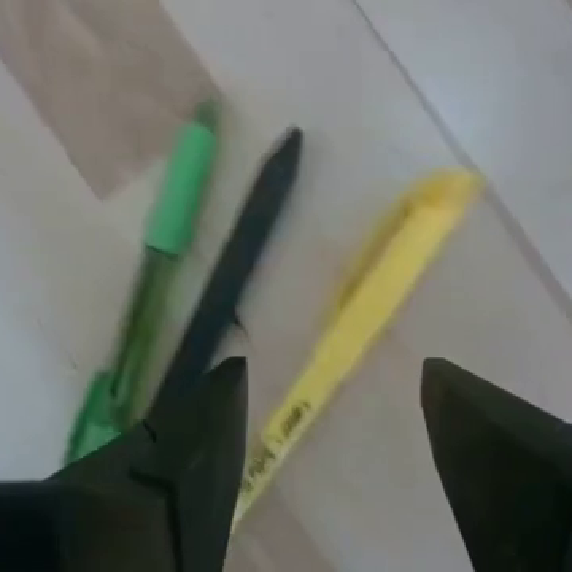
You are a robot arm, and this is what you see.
Does moving the black pen near [239, 261] a short way to the left in the image take it farther from the yellow pen near [374, 310]?
Answer:
Yes
Consider two statements: the yellow pen near [374, 310] is to the right of the black pen near [239, 261], and the yellow pen near [374, 310] is to the left of the black pen near [239, 261]. Which statement holds, the first claim or the second claim?
Answer:
The first claim
